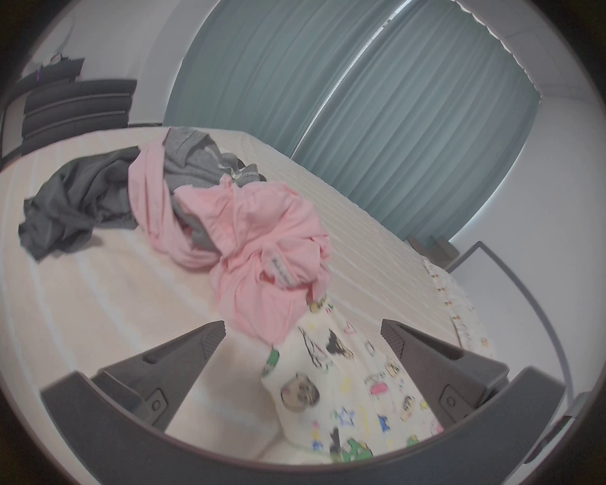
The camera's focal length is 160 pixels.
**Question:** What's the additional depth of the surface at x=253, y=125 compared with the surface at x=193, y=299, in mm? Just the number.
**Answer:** 1026

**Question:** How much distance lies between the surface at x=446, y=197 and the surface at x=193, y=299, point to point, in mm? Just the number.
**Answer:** 1743

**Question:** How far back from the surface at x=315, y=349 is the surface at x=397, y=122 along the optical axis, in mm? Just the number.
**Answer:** 752

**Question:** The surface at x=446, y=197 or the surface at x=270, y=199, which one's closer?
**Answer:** surface at x=270, y=199

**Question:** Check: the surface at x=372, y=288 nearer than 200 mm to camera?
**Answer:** nope

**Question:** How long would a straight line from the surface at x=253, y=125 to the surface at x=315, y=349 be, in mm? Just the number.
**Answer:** 1583

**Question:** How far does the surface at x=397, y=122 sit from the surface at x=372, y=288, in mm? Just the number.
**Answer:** 1274

